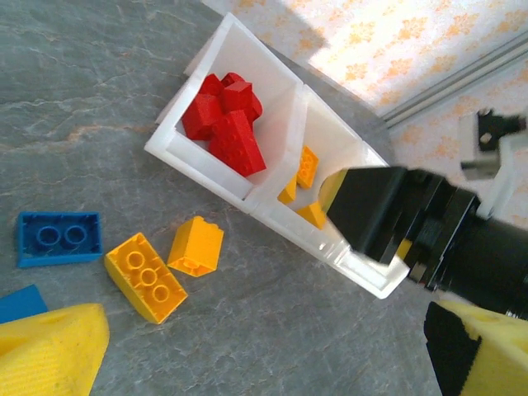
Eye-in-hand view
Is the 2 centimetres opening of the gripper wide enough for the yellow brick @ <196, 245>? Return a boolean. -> False
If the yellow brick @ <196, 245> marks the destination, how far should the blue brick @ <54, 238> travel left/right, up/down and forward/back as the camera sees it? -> Right: 8.7 centimetres, then down: 1.2 centimetres, then forward: 5.4 centimetres
